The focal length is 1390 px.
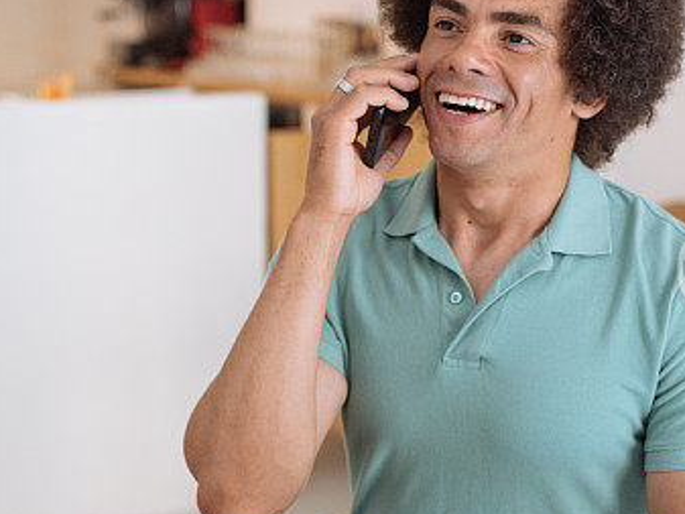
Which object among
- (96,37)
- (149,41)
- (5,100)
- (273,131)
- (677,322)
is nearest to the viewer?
(677,322)

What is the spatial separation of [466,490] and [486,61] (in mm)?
489

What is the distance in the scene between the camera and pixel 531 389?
1.54 m

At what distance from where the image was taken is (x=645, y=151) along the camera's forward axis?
4594 mm

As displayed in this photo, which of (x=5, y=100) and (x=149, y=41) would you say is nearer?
(x=5, y=100)

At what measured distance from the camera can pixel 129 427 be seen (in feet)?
13.3

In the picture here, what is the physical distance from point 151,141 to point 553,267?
2.51m

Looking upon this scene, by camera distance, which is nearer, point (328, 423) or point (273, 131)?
point (328, 423)

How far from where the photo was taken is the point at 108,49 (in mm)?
9779

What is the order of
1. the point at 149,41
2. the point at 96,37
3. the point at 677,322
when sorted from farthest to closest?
the point at 96,37 → the point at 149,41 → the point at 677,322

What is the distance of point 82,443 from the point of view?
13.0 feet

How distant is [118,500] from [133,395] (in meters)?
0.32

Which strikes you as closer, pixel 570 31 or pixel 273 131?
pixel 570 31

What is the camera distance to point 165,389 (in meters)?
4.08

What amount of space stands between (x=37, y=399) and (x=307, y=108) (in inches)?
83.0

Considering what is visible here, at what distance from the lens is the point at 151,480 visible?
13.5 ft

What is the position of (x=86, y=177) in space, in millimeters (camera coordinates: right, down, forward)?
(-715, -221, 3856)

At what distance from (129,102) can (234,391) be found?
97.3 inches

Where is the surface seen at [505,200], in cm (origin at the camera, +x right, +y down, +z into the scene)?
(19, -7, 165)

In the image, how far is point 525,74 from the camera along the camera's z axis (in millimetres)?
1608

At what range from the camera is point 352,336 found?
168 centimetres

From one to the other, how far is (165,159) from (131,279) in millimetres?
359

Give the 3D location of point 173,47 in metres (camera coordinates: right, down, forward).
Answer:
(-1.01, -1.25, 8.26)
